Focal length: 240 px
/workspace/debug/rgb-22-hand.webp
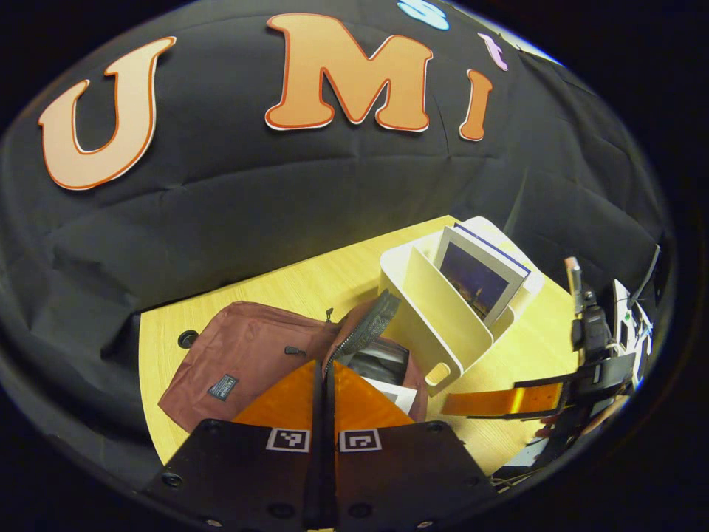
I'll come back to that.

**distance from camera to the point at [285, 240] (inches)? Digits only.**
20.8

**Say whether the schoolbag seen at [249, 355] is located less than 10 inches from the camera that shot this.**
no

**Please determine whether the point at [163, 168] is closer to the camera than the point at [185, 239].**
yes

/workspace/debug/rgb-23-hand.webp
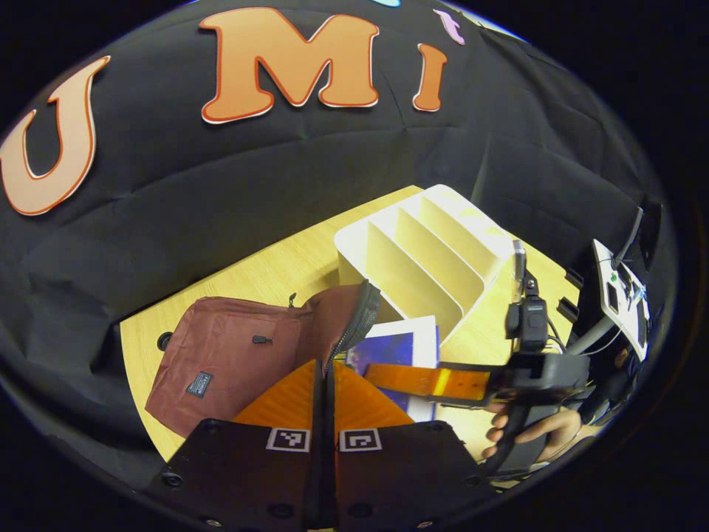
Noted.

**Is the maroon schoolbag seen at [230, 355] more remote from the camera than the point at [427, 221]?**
no

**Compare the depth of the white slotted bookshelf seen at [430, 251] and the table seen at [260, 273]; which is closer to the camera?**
white slotted bookshelf

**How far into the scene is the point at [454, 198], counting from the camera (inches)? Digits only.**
20.0

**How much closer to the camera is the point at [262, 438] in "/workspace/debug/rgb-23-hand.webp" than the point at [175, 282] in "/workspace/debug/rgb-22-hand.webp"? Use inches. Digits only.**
14.5

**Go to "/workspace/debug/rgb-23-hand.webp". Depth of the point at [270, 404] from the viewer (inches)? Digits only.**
3.3

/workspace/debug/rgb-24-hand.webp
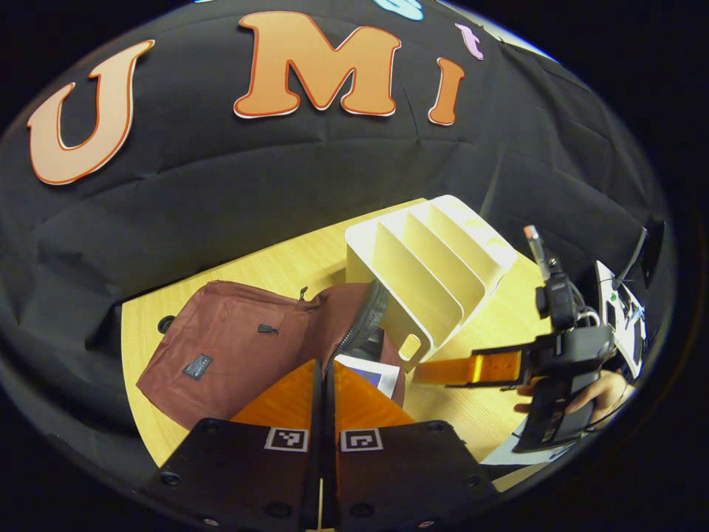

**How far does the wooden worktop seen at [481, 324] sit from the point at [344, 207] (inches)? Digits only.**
20.3

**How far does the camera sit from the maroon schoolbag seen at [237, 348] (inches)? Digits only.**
13.4

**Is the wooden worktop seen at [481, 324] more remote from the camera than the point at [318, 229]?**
no

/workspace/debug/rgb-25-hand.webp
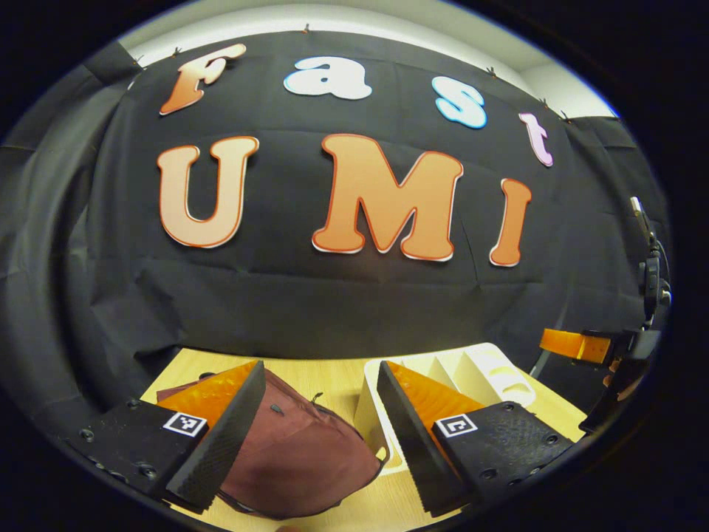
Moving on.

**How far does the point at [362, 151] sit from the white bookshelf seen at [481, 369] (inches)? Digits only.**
25.4

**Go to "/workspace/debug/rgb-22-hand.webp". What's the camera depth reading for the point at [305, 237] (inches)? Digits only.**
22.0

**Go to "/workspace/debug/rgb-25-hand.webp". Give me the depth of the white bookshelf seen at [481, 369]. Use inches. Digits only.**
17.5

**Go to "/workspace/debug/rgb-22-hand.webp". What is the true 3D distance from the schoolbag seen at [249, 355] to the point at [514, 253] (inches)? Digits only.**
24.3

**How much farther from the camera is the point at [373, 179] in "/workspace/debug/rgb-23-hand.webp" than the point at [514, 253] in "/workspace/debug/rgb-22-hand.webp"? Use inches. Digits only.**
8.5

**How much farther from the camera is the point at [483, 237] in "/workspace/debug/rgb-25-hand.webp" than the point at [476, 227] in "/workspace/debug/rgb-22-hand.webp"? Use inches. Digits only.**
5.6

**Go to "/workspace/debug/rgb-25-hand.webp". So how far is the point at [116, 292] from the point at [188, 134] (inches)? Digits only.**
22.2

